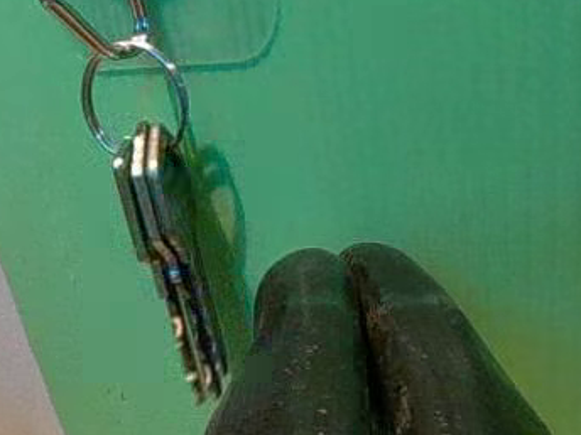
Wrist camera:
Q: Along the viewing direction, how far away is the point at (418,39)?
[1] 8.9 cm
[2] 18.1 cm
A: [1] 8.9 cm
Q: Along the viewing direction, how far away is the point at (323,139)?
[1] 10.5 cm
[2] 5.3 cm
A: [1] 10.5 cm
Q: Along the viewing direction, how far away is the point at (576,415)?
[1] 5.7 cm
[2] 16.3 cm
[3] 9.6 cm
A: [3] 9.6 cm
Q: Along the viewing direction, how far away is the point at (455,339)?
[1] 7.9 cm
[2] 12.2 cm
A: [1] 7.9 cm
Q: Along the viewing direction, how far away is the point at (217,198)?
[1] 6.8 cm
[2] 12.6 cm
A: [2] 12.6 cm
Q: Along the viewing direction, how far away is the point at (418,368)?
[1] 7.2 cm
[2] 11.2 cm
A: [1] 7.2 cm
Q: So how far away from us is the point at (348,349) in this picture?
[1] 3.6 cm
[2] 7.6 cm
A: [2] 7.6 cm
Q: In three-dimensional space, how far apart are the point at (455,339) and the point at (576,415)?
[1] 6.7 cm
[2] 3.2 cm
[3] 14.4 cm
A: [2] 3.2 cm
